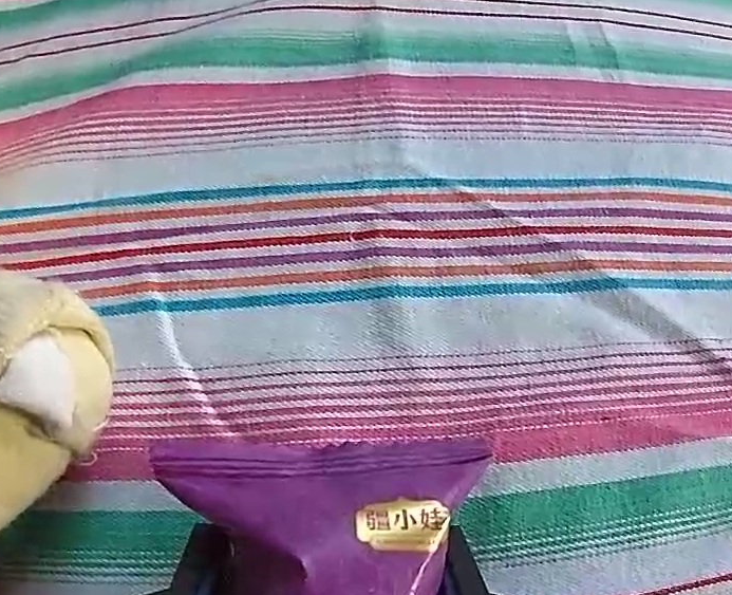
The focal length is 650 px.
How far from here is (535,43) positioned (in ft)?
0.613

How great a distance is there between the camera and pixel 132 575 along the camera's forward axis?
0.112m

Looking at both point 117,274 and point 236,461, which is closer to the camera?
point 236,461

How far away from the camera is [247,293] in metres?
0.144

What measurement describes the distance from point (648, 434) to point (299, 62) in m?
0.135

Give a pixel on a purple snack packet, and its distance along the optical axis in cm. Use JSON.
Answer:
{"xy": [336, 566], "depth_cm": 8.6}

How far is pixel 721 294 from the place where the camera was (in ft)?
0.482

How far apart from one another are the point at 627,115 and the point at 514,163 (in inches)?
1.71

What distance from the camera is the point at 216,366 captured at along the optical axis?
13.5cm

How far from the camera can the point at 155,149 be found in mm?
164

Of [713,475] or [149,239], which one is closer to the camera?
[713,475]

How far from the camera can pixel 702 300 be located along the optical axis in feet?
0.479

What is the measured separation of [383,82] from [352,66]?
11 millimetres

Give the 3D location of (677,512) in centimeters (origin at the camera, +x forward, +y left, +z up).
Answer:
(12.0, -6.7, -4.3)

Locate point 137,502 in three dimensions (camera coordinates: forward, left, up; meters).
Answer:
(0.120, 0.046, -0.041)

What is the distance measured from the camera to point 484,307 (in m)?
0.144

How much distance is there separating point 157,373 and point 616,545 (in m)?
0.103

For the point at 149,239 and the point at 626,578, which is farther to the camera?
the point at 149,239
